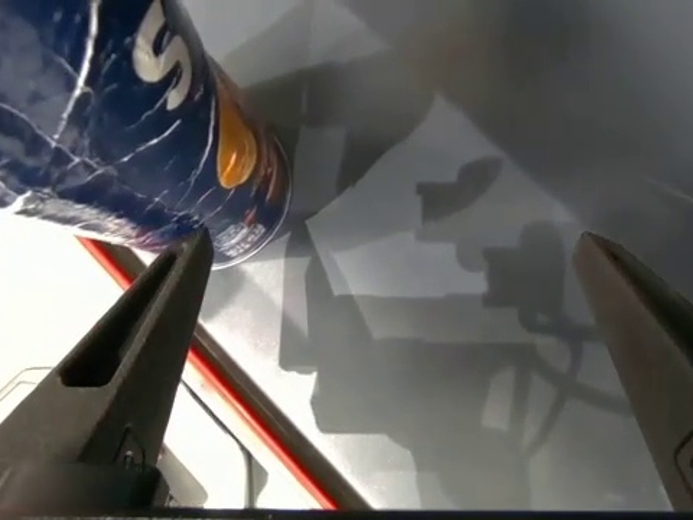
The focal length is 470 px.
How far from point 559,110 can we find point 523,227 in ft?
0.199

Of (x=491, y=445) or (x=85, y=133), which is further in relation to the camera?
(x=491, y=445)

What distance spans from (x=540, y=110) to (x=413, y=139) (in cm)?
6.3

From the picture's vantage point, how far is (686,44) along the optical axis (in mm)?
226

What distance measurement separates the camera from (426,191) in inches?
8.43

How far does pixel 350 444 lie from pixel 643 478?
129mm

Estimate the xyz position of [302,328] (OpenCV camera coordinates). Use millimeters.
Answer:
(-19, 30, 205)

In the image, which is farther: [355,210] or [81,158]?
[355,210]

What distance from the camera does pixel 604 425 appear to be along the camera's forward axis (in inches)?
7.93

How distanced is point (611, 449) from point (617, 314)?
13.2 centimetres

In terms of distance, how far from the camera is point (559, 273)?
21.0 cm

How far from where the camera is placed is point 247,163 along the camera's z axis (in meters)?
0.146

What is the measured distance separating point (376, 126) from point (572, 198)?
0.098 m

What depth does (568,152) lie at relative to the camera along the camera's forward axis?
21.7 cm

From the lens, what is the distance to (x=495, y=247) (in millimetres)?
211

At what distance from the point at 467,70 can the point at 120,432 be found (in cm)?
21.1

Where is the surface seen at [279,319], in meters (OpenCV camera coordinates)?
(-0.029, 0.026, 0.206)

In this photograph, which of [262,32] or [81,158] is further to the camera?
[262,32]

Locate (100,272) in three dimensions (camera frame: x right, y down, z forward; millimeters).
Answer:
(-108, 5, 207)

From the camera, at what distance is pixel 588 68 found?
0.223 metres

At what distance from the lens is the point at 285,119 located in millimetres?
218
